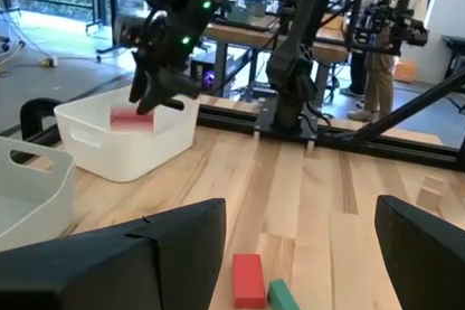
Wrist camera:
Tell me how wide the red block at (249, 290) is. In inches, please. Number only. 1.2
